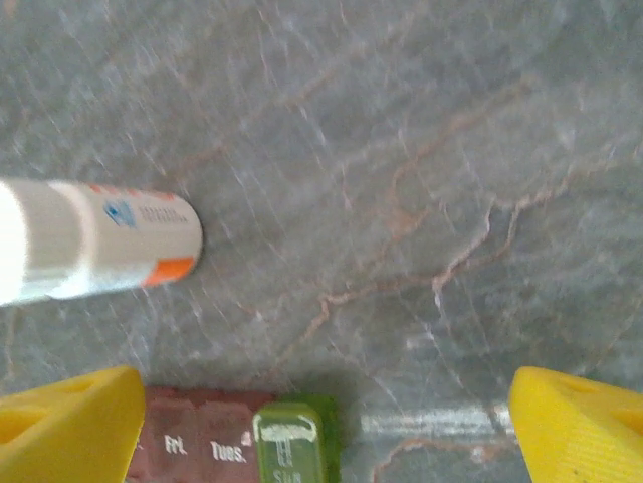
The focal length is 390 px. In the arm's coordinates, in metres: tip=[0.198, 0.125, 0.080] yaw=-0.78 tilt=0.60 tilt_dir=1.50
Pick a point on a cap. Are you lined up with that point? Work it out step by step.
Cap: pixel (41, 240)
Spot straight below the gripper: (397, 324)
Gap right in the picture ≈ -0.095 m
Gap up in the picture ≈ 0.034 m
Picture right, in the arm's axes = (cos(yaw), sin(yaw)) = (cos(-0.78), sin(-0.78)) = (0.711, -0.703)
Picture up, in the arm's axes = (-sin(yaw), cos(yaw)) = (0.703, 0.711)
Move = gap right × picture right + gap up × picture up = -0.095 × (0.711, -0.703) + 0.034 × (0.703, 0.711) = (-0.044, 0.091) m
Target = tip + move = (0.198, 0.125) + (-0.044, 0.091) = (0.154, 0.216) m
Length of the move = √((-0.044)² + 0.091²) = 0.101 m
Lined up (within 0.02 m)? 0.101 ≥ 0.02, so no
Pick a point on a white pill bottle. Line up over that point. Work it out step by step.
White pill bottle: pixel (74, 240)
Spot straight below the gripper: (397, 324)
Gap right in the picture ≈ -0.094 m
Gap up in the picture ≈ 0.034 m
Picture right, in the arm's axes = (cos(yaw), sin(yaw)) = (cos(-0.78), sin(-0.78)) = (0.711, -0.703)
Picture up, in the arm's axes = (-sin(yaw), cos(yaw)) = (0.703, 0.711)
Move = gap right × picture right + gap up × picture up = -0.094 × (0.711, -0.703) + 0.034 × (0.703, 0.711) = (-0.043, 0.090) m
Target = tip + move = (0.198, 0.125) + (-0.043, 0.090) = (0.155, 0.215) m
Length of the move = √((-0.043)² + 0.090²) = 0.100 m
Already lined up (within 0.02 m)? 0.100 ≥ 0.02, so no
